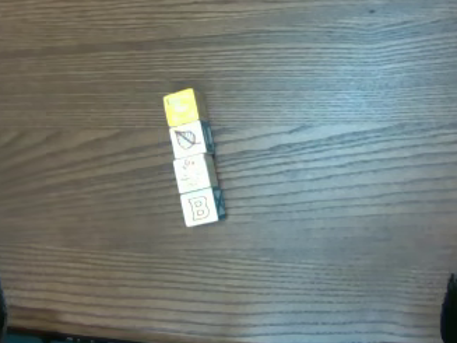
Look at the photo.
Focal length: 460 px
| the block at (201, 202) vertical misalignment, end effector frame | down by 15.2 cm |
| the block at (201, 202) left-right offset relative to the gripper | left by 1.9 cm |
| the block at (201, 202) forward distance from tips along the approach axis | 26.4 cm |
